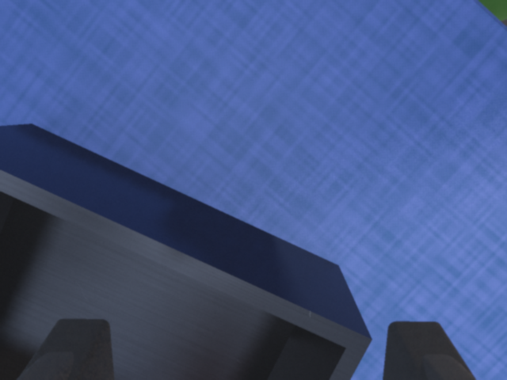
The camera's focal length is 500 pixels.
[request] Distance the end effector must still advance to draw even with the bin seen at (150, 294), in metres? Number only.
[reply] 0.107
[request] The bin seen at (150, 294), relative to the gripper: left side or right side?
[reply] left
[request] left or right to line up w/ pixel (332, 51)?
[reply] right
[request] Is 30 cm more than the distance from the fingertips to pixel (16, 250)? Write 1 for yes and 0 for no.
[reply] 1
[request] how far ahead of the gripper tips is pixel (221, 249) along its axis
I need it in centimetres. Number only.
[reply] 6.5
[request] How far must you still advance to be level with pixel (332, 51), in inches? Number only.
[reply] 4.8
